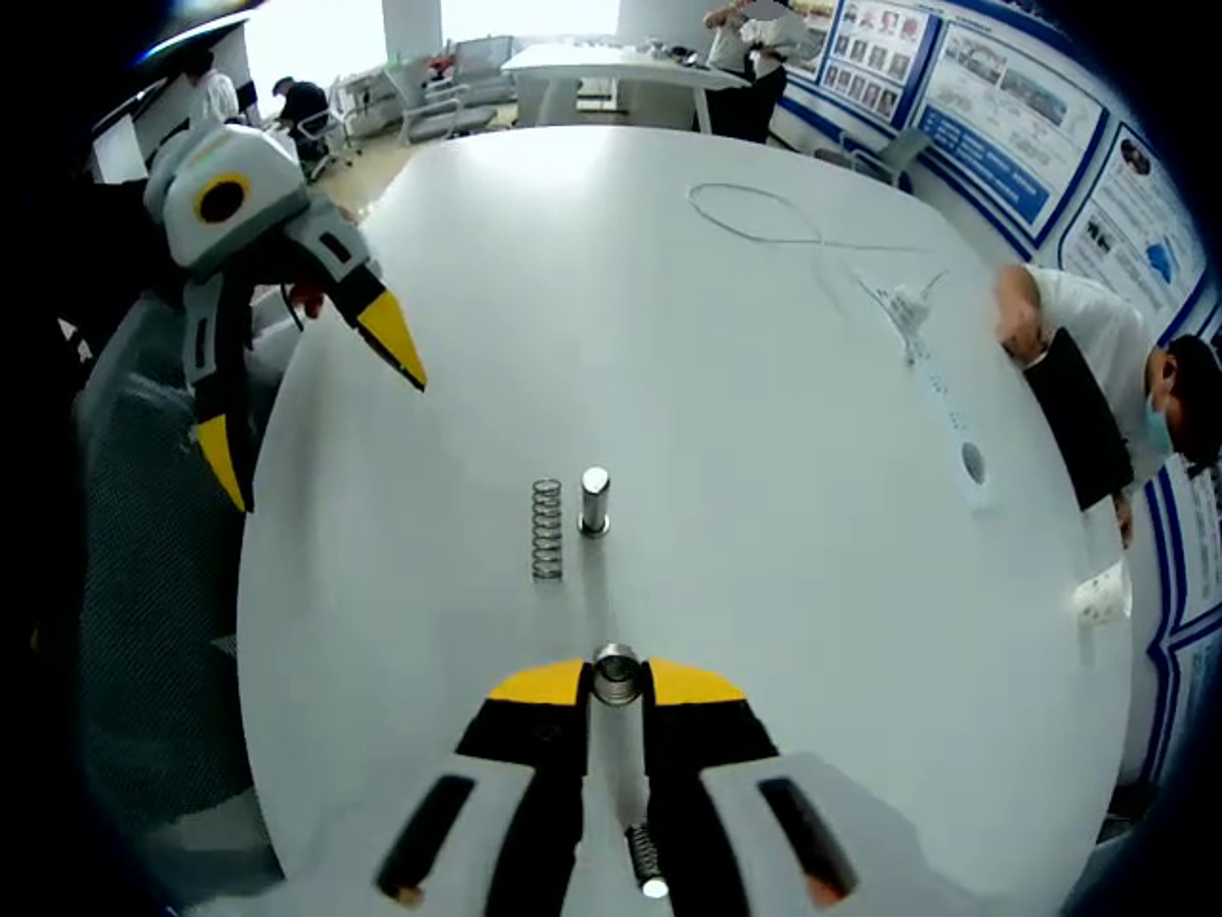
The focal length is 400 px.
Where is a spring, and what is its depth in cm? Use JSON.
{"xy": [545, 491], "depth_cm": 22.1}
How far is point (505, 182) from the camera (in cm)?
38.8
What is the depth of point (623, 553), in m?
0.212
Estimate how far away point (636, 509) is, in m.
0.223
